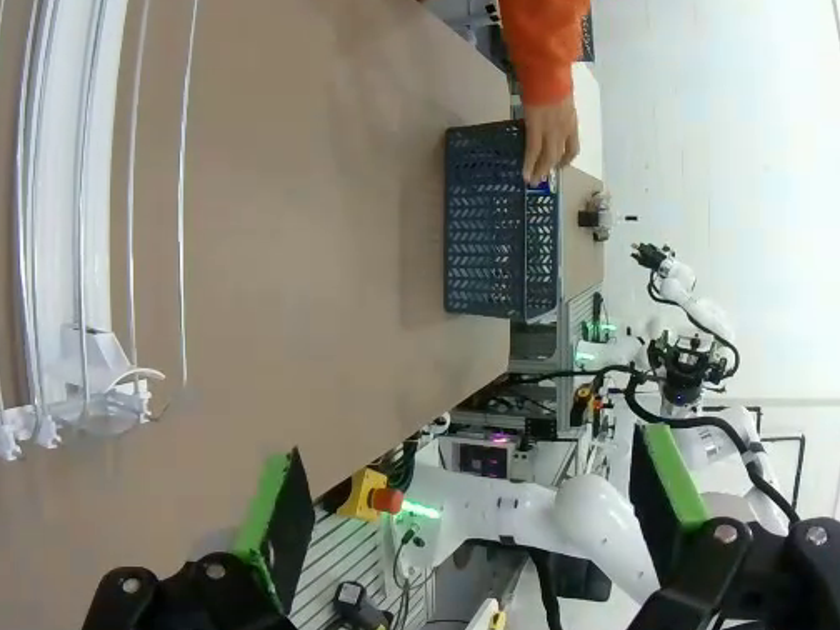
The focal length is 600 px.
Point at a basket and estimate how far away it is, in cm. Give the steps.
Pixel: (500, 239)
Endpoints: (502, 122), (502, 317)
Size in pixels = 317 - 122 = 195 px
True size ≈ 27.4 cm
Distance from the camera = focal length · true size / size in pixels = 600 · 27.4 / 195 = 84.3 cm
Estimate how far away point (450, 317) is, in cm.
91.5
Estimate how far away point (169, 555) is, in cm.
39.7
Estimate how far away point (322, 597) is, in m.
0.823
